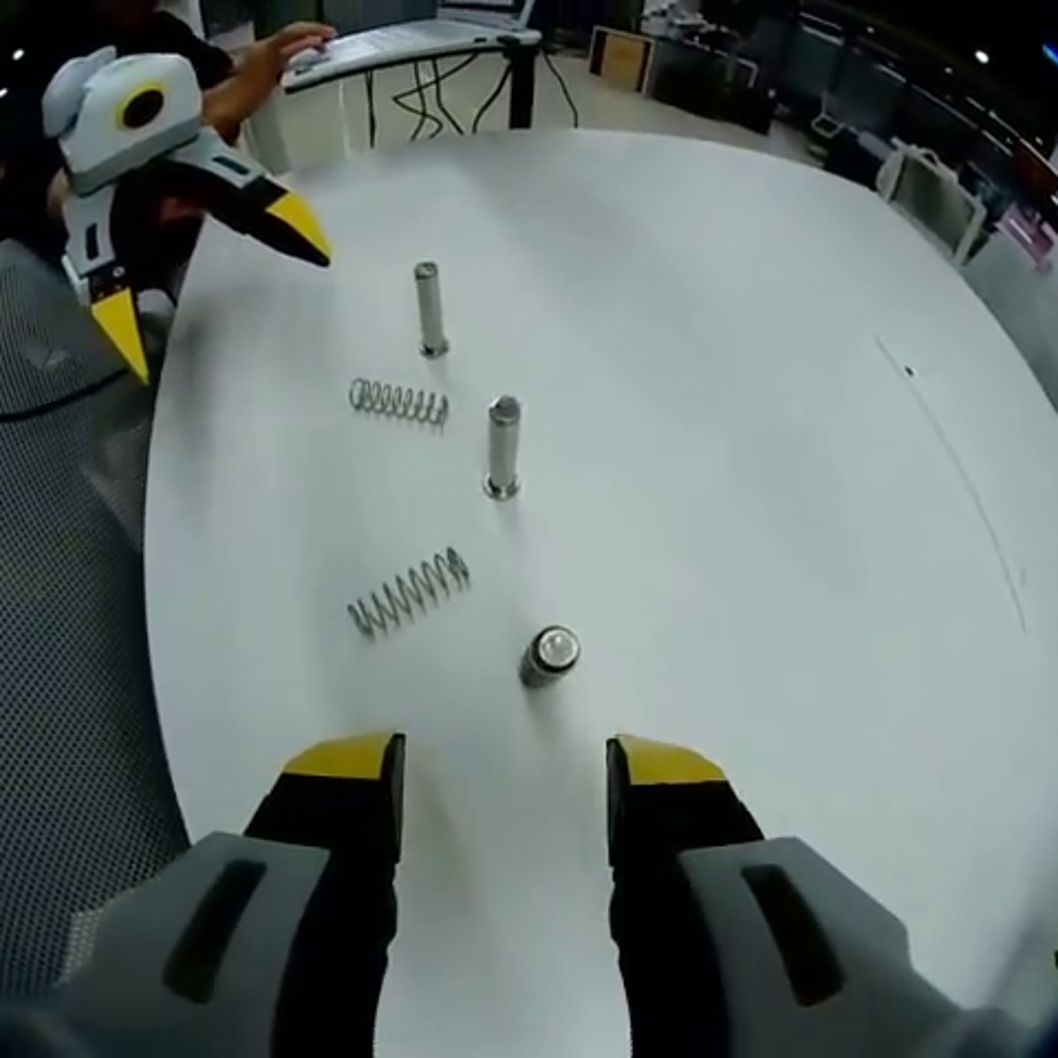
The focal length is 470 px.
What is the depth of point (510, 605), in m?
0.196
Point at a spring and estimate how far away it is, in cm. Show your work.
Location: (417, 589)
Edges: (358, 625), (464, 561)
Apparent size = sqrt((464 - 358)^2 + (625 - 561)^2) = 124 px
Actual size: about 5.4 cm
Distance = focal length * actual size / apparent size = 470 * 5.4 / 124 = 20.5 cm
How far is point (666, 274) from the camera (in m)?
0.293
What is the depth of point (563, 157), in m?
0.385
